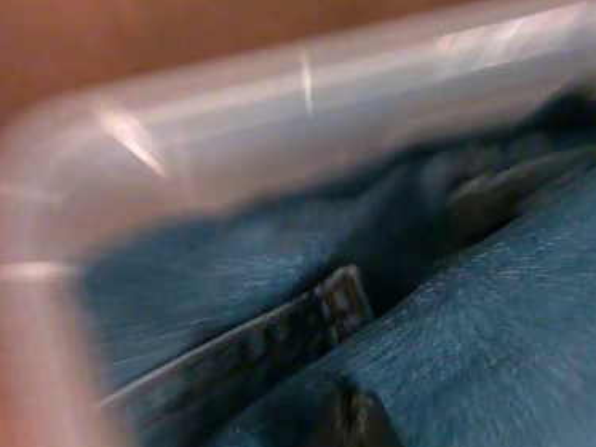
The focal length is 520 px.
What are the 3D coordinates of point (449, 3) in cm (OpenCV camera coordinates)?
(7.1, -10.2, 23.7)

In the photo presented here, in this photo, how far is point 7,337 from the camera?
0.779 ft

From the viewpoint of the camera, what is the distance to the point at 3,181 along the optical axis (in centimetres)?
24.1

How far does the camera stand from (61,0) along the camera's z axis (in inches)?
9.65

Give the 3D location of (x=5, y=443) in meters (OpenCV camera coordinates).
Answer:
(-0.125, 0.095, 0.235)

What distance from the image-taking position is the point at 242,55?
9.43 inches

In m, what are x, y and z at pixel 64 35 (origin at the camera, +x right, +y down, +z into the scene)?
(-0.102, -0.083, 0.244)

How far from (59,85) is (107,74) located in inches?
0.84

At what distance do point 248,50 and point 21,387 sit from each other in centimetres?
17.8

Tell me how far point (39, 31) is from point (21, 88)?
0.03m

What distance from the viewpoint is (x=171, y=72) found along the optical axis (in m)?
0.24

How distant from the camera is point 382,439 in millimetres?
72

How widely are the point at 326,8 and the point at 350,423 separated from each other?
0.677ft

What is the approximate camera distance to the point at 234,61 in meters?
0.24

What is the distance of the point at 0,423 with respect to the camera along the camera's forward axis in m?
0.23

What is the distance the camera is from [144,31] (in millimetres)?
243
